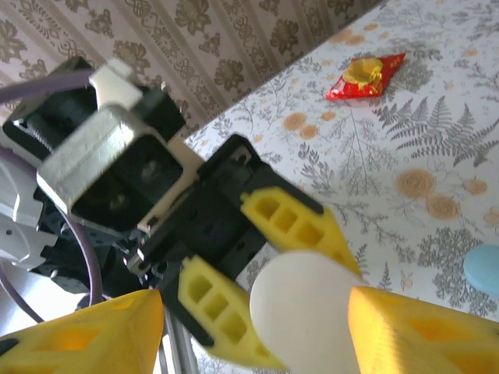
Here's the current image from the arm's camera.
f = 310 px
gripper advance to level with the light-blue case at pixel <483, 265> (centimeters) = 13
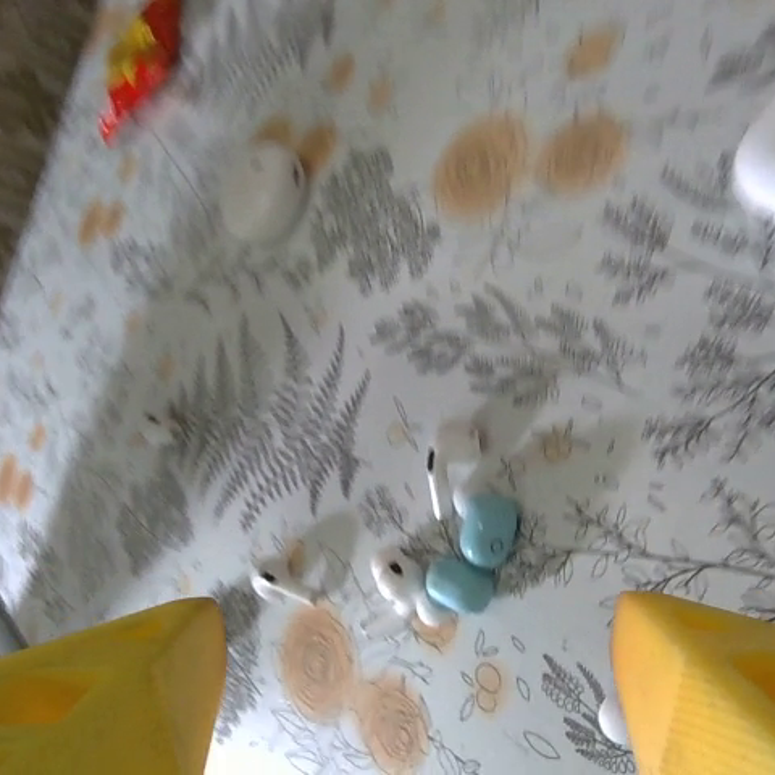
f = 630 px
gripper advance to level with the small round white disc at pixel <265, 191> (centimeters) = 23
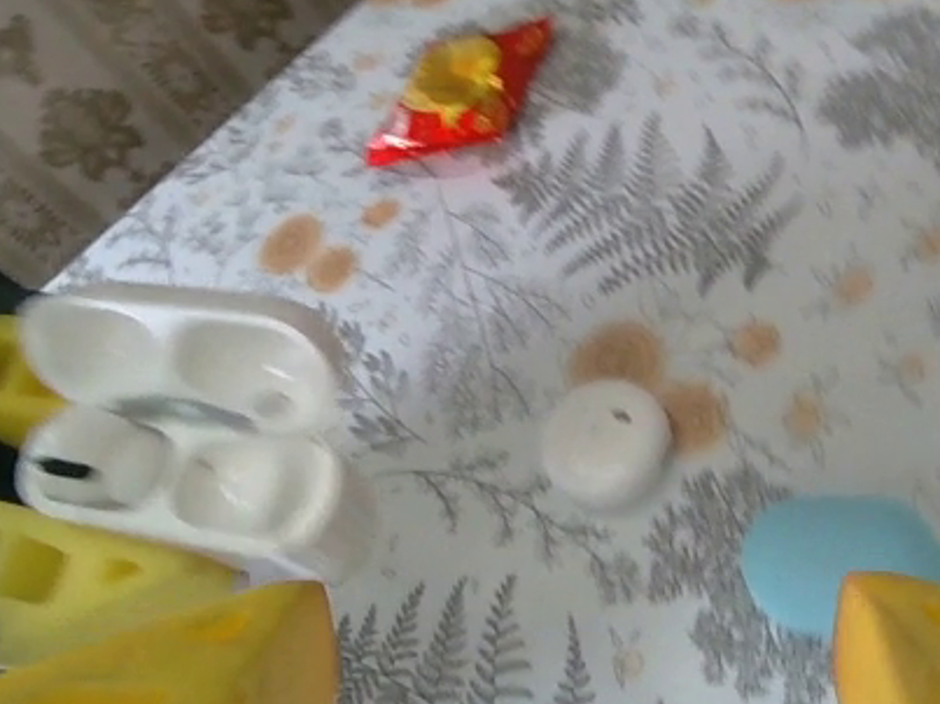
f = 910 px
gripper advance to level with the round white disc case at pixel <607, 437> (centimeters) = 20
